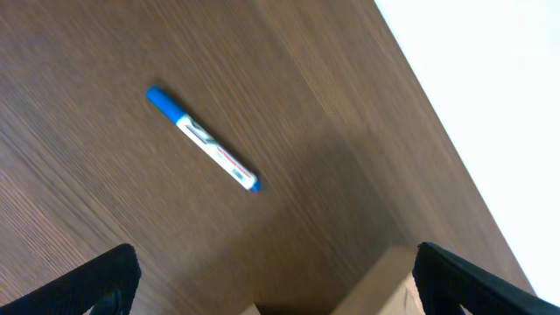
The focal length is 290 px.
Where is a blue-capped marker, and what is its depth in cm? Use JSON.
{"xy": [178, 116], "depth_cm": 26.8}
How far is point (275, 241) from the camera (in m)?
0.311
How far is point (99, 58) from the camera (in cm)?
26.0
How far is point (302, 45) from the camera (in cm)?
33.1
